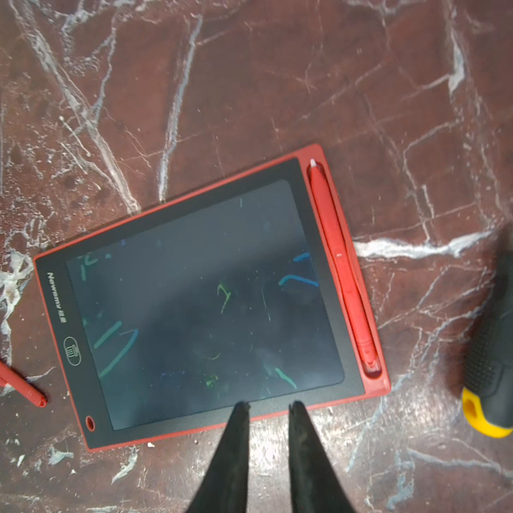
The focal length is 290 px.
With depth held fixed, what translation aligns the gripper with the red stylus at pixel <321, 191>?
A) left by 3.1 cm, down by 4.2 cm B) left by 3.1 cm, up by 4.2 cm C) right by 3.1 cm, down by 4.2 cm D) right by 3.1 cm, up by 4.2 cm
D

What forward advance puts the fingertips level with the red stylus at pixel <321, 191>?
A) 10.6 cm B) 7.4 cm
A

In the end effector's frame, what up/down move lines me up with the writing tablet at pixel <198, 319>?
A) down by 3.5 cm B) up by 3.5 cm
A

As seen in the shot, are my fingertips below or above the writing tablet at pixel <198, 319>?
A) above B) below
B

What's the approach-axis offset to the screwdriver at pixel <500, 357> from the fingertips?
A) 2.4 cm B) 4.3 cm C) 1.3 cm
B

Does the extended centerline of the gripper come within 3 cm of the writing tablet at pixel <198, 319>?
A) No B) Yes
A

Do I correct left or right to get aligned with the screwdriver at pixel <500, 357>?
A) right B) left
A

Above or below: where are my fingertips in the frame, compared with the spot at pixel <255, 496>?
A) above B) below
A

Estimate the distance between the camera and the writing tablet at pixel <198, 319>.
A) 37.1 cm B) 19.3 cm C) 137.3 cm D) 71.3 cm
B

